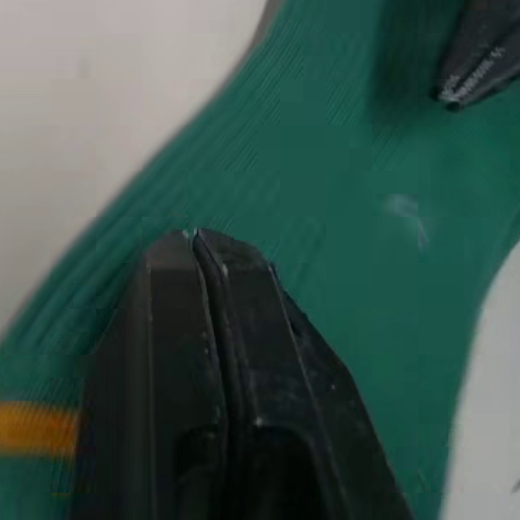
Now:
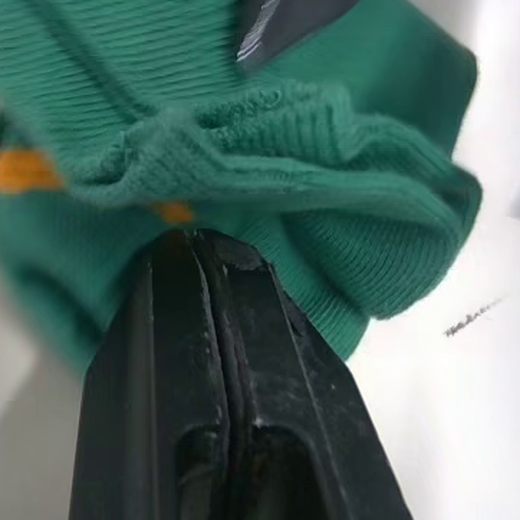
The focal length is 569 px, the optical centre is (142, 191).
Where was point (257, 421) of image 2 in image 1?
on the gripper
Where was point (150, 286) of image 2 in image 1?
on the gripper
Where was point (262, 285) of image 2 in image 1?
on the gripper
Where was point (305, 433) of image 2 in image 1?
on the gripper
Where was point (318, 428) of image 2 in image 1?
on the gripper
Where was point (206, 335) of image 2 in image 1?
on the gripper
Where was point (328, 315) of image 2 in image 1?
hidden
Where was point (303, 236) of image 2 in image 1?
hidden
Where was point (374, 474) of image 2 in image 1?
on the gripper
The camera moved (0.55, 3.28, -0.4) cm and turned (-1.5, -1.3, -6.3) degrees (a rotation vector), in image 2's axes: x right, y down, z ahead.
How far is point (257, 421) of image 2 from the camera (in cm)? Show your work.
Match in image 1: it moves with the camera, so can't triangulate
Depth ≈ 5.5 cm
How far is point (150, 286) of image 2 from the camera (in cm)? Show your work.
Match in image 1: it moves with the camera, so can't triangulate
Depth ≈ 7.4 cm
